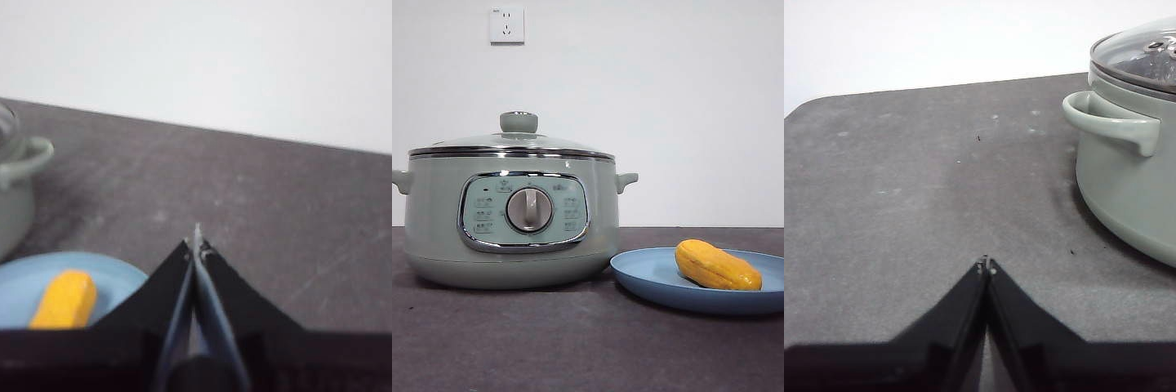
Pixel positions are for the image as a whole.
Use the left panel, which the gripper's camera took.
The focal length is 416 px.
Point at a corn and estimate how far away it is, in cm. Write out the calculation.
Position in the image: (65, 300)
Opposite edges: (43, 293), (89, 316)
Size in pixels = sqrt((89 - 43)^2 + (316 - 293)^2) = 51 px
Actual size ≈ 4.2 cm
Distance from the camera = focal length * actual size / size in pixels = 416 * 4.2 / 51 = 34.3 cm
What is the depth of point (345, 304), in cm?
41.2
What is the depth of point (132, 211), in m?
0.542
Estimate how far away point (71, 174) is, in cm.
62.2
